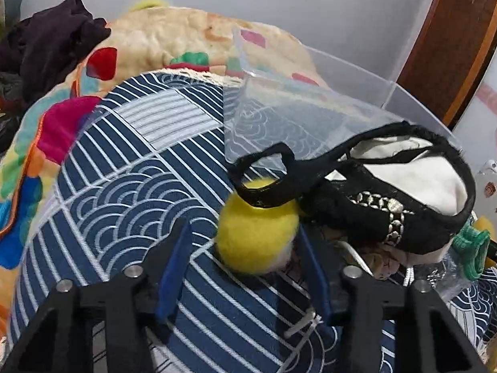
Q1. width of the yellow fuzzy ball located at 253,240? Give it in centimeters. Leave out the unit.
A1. 3.5

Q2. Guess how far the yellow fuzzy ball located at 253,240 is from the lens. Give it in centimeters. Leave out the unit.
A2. 10.3

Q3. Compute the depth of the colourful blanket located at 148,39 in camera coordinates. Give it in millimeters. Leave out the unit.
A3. 541

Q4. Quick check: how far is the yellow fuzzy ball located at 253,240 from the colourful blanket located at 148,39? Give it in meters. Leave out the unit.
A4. 0.612

